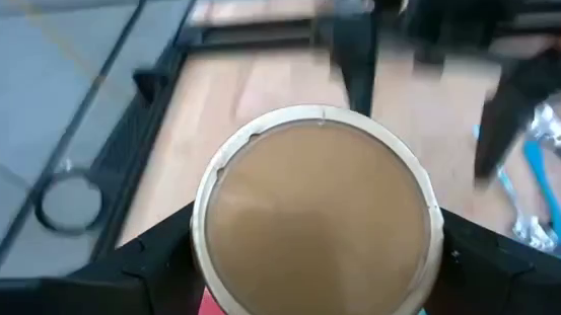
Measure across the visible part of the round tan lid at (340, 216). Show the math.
True size: about 6.0 cm
Opposite edges: (193, 216), (440, 216)
Size in the image = 440 - 193 = 247 px
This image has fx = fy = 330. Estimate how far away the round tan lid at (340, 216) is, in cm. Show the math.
Distance = focal length * true size / size in the image = 330 * 6.0 / 247 = 8.0 cm
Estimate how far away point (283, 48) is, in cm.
58.9
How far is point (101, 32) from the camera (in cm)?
230.5
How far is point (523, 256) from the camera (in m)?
0.06
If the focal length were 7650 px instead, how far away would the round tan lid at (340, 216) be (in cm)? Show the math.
Distance = focal length * true size / size in the image = 7650 * 6.0 / 247 = 185.8 cm
